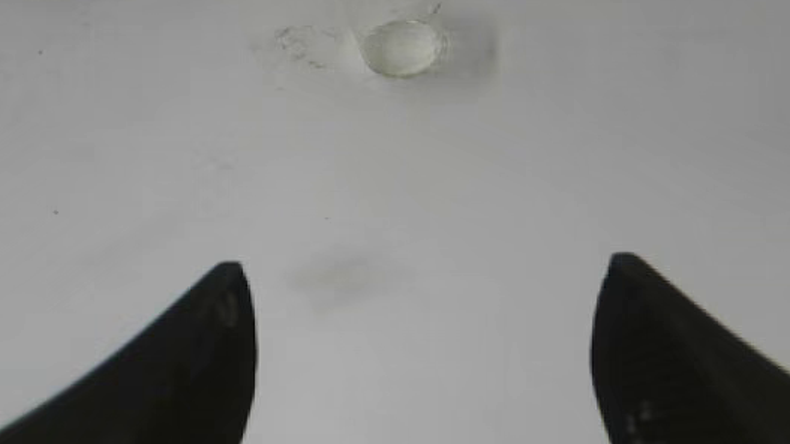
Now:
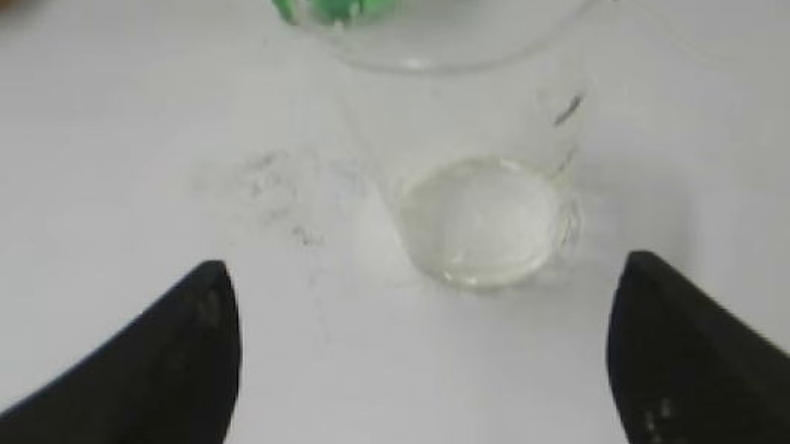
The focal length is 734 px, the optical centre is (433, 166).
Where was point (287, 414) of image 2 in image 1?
[326, 134]
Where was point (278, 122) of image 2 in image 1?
[285, 11]
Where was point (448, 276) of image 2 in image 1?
[389, 72]
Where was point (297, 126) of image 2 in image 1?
[296, 13]
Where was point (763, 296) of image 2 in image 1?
[528, 65]
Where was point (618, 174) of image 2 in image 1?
[465, 21]
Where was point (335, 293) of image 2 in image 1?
[336, 86]
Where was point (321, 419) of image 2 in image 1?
[342, 133]
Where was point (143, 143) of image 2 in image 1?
[211, 28]
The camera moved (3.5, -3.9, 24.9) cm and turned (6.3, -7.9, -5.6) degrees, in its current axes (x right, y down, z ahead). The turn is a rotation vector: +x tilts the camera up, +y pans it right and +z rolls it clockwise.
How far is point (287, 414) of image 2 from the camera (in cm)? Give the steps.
Match in image 1: (326, 134)
Lens distortion: small
Corrected for the turn = (326, 134) rotated by (-6.3, 7.9, 5.6) degrees = (428, 209)
Disparity in y = 209 - 414 = -205 px
Pixels from centre = 209 - 166 = 43 px
Depth = (focal length * move down - pixels from centre * move ahead) / disparity = (734 * (-3.9) - 43 * 24.9) / (-205) = (-2862.6 - 1070.7) / (-205) = -3933.3 / (-205) = 19.2 cm
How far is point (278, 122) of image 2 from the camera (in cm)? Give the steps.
Match in image 1: (285, 11)
Lens distortion: small
Corrected for the turn = (285, 11) rotated by (-6.3, 7.9, 5.6) degrees = (401, 87)
Disparity in x = 401 - 278 = 123 px
Pixels from centre = 401 - 433 = -32 px
Depth = (focal length * move right - pixels from centre * move ahead) / disparity = (734 * 3.5 - (-32) * 24.9) / 123 = (2569 - (-796.8)) / 123 = 3365.8 / 123 = 27.4 cm
